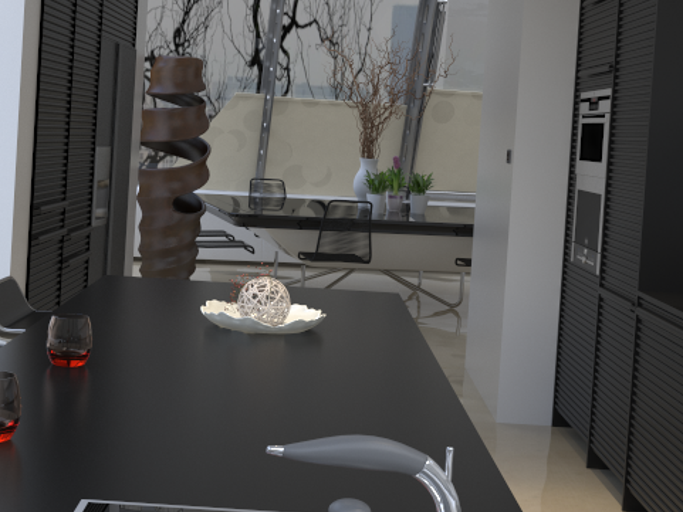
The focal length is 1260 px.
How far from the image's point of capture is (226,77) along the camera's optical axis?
1268cm

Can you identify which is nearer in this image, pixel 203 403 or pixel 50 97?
pixel 203 403

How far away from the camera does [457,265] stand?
10052 mm

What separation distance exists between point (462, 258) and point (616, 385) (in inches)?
191

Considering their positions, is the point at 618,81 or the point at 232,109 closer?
the point at 618,81

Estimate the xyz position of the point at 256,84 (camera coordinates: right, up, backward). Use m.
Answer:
(-0.87, 1.76, -12.77)

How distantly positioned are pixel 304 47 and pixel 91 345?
1030cm

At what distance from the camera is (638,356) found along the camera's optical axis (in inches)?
192

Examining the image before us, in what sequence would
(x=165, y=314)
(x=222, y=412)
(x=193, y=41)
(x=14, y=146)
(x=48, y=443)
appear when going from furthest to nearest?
(x=193, y=41), (x=14, y=146), (x=165, y=314), (x=222, y=412), (x=48, y=443)

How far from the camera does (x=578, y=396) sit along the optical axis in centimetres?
583

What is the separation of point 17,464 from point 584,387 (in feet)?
13.7

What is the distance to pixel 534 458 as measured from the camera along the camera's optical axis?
570 cm

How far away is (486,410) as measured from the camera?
261 inches

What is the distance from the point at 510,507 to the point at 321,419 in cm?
56

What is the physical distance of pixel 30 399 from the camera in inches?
92.5

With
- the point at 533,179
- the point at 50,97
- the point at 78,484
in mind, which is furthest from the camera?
the point at 533,179

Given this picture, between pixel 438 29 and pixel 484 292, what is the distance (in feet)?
20.2

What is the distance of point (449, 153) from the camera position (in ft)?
44.2

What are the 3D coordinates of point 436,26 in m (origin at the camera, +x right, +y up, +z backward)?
(0.97, 2.34, -12.73)

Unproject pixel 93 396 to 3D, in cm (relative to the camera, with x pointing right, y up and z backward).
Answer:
(-47, -27, -241)

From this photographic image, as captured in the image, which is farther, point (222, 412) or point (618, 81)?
point (618, 81)

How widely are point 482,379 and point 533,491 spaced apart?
186 centimetres

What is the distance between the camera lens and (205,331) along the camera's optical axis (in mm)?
3256
